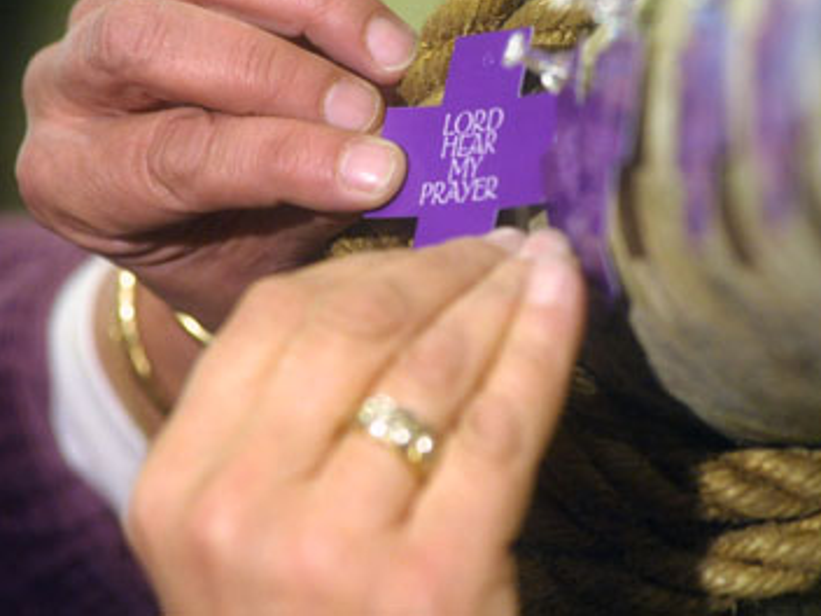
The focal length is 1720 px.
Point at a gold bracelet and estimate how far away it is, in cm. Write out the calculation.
Pixel: (136, 341)
Endpoints: (117, 269), (162, 414)
Span in the image = √((162 - 117)² + (414 - 269)²) = 152 px
Actual span ≈ 3.7 cm
Distance from the camera = focal length · actual span / span in the image = 1720 · 3.7 / 152 = 41.9 cm
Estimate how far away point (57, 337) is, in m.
0.463
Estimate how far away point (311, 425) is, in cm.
22.6
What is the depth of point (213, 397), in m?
0.231
